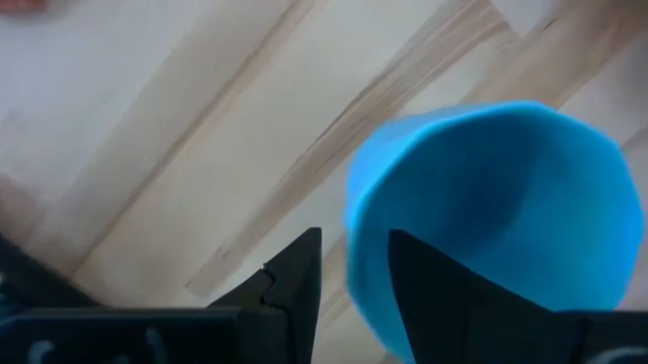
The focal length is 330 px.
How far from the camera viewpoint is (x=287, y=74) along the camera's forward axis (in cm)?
18.0

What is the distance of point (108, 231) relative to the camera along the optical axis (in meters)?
0.204

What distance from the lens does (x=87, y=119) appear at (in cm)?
18.5

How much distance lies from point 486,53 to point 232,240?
0.184 m

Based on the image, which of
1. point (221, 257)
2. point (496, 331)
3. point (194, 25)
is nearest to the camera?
point (496, 331)

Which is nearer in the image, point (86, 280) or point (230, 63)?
point (230, 63)

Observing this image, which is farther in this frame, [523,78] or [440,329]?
[523,78]

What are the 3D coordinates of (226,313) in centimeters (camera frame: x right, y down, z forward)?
(-1.1, 1.4, 3.5)

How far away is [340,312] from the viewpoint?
0.739 ft

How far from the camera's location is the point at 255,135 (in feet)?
0.621

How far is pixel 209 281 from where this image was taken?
0.709 ft

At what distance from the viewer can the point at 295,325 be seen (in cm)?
6.2

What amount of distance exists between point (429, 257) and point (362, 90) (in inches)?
4.88

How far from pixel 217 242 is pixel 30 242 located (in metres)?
0.117

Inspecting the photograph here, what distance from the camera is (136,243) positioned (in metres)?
0.207

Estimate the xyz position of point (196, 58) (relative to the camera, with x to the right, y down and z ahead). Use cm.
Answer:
(-7.0, -6.9, 17.6)

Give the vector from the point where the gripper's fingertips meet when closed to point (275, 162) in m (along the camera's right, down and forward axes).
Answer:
(-0.040, -0.033, 0.084)

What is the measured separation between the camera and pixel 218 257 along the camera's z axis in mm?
211

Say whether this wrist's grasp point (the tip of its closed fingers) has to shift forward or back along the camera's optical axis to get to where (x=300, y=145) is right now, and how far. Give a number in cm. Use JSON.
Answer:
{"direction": "forward", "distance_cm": 8.1}

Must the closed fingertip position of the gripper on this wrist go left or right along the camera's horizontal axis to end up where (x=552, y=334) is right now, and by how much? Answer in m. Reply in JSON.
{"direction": "right", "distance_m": 0.017}

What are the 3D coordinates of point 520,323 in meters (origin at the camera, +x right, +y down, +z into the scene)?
(0.028, 0.020, 0.046)

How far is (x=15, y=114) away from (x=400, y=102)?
217 mm

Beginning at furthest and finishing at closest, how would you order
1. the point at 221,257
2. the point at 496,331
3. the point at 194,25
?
the point at 221,257
the point at 194,25
the point at 496,331

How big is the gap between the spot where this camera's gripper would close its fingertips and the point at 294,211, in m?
0.098

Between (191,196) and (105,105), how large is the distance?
6.9 centimetres

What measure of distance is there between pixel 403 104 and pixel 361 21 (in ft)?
0.162

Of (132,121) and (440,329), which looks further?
(132,121)
